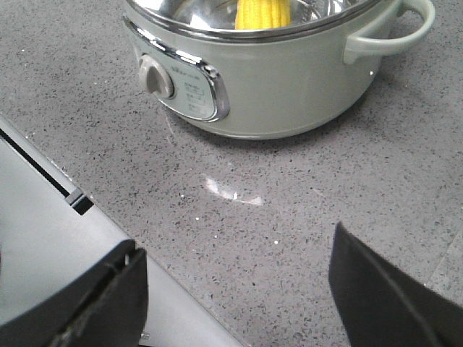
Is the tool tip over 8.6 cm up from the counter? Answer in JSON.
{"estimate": true}
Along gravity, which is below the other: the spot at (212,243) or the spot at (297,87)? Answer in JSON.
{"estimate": "spot at (212,243)"}
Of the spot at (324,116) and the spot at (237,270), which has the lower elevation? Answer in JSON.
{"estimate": "spot at (237,270)"}
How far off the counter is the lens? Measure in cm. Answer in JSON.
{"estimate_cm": 29.8}
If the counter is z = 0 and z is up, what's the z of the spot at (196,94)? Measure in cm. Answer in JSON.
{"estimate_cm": 8.9}
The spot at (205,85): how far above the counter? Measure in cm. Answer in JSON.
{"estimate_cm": 10.0}
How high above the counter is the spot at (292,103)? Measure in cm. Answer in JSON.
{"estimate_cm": 7.2}
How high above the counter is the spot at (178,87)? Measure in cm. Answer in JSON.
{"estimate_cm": 9.0}
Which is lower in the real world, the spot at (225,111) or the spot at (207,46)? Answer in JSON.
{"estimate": "spot at (225,111)"}
